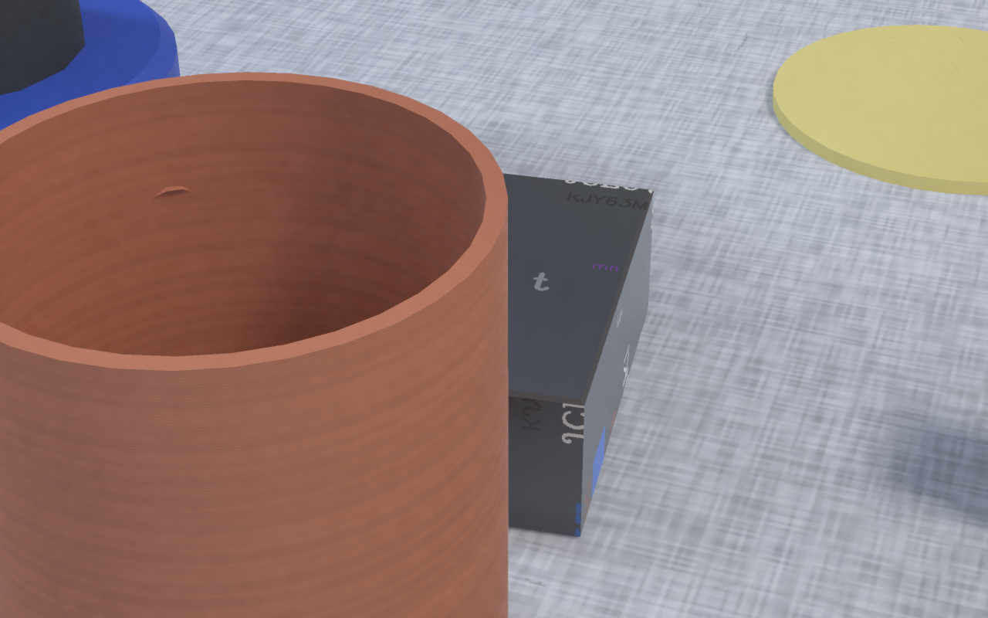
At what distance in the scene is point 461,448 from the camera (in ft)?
0.78

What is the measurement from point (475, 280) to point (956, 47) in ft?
1.15

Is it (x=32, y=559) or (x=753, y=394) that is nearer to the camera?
(x=32, y=559)

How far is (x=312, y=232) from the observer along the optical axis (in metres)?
0.29

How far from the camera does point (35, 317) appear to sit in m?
0.27

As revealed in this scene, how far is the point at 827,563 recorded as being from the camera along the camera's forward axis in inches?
13.64

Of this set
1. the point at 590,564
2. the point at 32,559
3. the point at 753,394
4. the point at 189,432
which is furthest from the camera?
the point at 753,394

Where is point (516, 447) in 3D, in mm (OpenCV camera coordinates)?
(4, 27, 343)

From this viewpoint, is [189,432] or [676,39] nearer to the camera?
[189,432]

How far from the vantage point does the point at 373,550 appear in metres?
0.23

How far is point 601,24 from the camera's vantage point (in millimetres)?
563

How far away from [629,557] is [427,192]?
110 millimetres

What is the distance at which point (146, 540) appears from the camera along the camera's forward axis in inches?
8.80

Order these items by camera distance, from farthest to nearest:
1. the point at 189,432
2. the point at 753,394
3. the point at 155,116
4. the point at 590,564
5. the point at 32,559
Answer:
1. the point at 753,394
2. the point at 590,564
3. the point at 155,116
4. the point at 32,559
5. the point at 189,432

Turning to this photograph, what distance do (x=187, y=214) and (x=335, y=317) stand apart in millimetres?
31

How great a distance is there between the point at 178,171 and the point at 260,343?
1.43 inches

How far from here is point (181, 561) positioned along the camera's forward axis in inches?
8.86

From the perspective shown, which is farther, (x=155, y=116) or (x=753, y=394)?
(x=753, y=394)

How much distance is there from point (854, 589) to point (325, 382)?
16.2cm

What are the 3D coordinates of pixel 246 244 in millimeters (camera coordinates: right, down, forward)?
(-41, -11, 290)

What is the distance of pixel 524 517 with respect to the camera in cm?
35.3

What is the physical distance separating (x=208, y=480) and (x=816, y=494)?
0.18 m

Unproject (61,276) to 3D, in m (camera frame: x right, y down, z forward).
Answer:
(-0.069, -0.005, 0.277)
